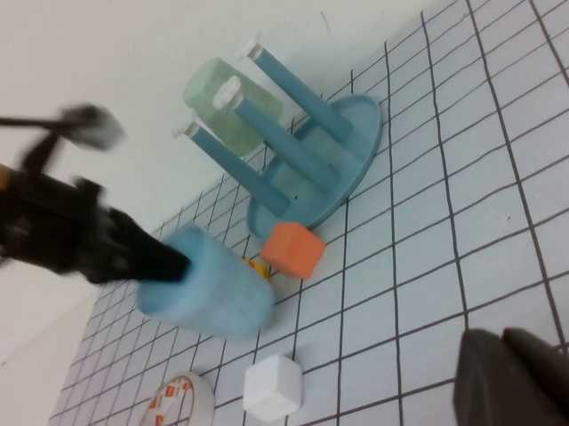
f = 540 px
Need depth of the surface at (476, 161) from the camera. Tell me briefly. The scene depth at the surface at (476, 161) is 36.1cm.
Guess how far the orange cube at (292, 251) is from the lens. Answer in a sentence. Along the camera's viewing axis, the orange cube at (292, 251) is 41.6cm out.
Compare the depth of the surface at (468, 92) and the surface at (199, 361). Which is farther? Answer in a sentence. In this photo, of the surface at (468, 92) and the surface at (199, 361), the more distant one is the surface at (199, 361).
Please tell me the depth of the stand at (351, 146) as seen from the camera. Tell me briefly. From the lens, the stand at (351, 146) is about 48.3cm away.
is the surface at (512, 24) more distant from the lens than the cup at (214, 286)
(yes/no) Yes
Next: the surface at (412, 303) or the surface at (138, 29), which is closer to the camera? Answer in a sentence. Checking the surface at (412, 303) against the surface at (138, 29), the one with less depth is the surface at (412, 303).
Next, the distance between the stand at (351, 146) and the cup at (214, 286). Answer in a sentence. The 3D distance between the stand at (351, 146) and the cup at (214, 286) comes to 20.5cm.
What depth does the camera see the surface at (89, 216) at? Tell me briefly. The surface at (89, 216) appears at a camera distance of 31.6cm.
